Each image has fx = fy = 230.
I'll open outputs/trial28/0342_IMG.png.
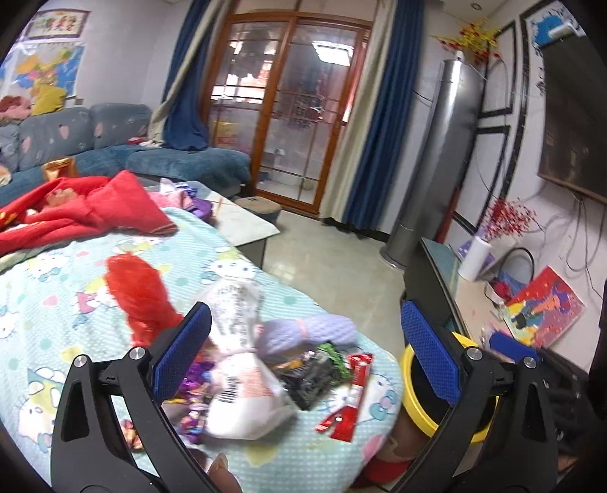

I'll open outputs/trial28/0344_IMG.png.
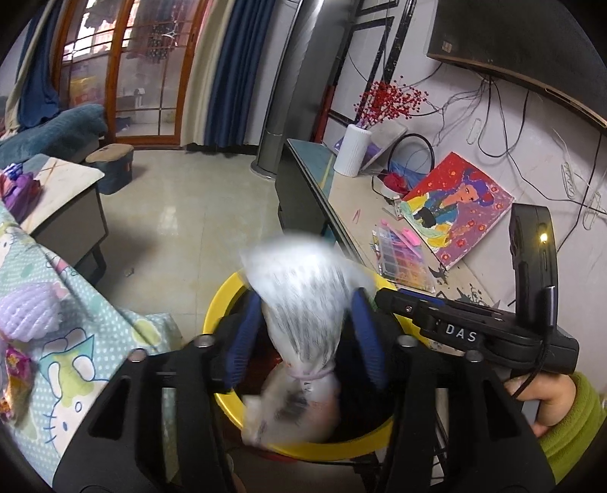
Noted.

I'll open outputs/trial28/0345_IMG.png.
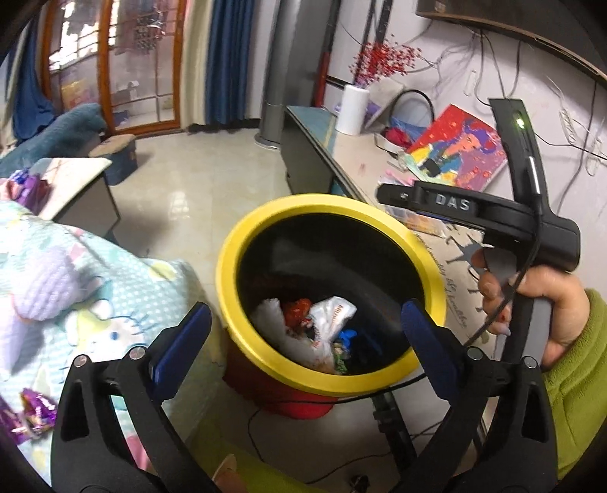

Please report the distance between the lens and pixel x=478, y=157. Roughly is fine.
49 centimeters.
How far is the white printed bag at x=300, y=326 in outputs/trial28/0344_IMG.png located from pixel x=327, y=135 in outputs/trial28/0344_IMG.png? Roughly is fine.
170 centimeters.
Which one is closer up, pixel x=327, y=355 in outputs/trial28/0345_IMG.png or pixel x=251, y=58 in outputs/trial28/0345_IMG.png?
Pixel x=327, y=355 in outputs/trial28/0345_IMG.png.
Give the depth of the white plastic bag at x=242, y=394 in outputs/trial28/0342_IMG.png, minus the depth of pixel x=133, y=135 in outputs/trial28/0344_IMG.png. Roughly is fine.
-149 centimeters.
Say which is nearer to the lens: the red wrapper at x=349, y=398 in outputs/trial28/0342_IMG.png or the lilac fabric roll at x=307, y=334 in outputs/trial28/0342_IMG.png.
The red wrapper.
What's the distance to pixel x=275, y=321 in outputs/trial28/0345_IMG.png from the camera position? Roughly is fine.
34 centimeters.
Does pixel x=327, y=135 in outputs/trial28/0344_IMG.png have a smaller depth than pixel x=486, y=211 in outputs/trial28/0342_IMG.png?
No.
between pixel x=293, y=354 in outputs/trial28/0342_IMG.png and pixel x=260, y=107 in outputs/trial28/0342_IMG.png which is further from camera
Pixel x=260, y=107 in outputs/trial28/0342_IMG.png.
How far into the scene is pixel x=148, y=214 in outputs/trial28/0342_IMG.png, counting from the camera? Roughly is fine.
39 centimeters.
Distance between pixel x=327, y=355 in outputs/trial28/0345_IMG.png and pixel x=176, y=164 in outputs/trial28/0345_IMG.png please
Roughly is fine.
146 centimeters.
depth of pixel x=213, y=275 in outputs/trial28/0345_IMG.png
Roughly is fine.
81 centimeters.
